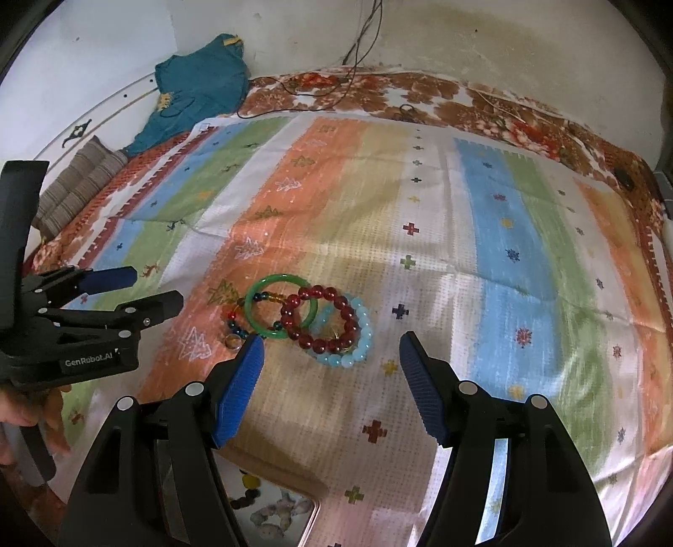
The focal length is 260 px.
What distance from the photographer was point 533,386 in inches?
7.13

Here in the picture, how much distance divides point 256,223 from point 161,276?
0.15 m

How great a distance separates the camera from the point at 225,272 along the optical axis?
288mm

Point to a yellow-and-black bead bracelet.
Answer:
(248, 484)

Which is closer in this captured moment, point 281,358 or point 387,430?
point 387,430

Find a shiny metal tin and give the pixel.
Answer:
(310, 520)

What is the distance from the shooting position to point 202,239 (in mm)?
319

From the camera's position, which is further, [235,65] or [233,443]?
[235,65]

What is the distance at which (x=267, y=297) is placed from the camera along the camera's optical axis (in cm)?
26.5

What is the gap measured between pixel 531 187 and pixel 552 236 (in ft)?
0.43

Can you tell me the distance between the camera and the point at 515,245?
0.926 feet

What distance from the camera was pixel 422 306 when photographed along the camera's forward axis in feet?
0.79

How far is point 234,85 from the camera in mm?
653

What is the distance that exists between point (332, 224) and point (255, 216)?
0.11 meters

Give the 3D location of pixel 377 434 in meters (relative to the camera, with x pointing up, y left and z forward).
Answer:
(-0.129, -0.034, 0.178)

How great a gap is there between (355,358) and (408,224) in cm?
17.8

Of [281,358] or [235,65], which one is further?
[235,65]

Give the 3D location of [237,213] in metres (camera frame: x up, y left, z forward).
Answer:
(0.089, 0.141, 0.346)

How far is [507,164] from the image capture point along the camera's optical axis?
0.41 metres

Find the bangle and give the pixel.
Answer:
(248, 312)
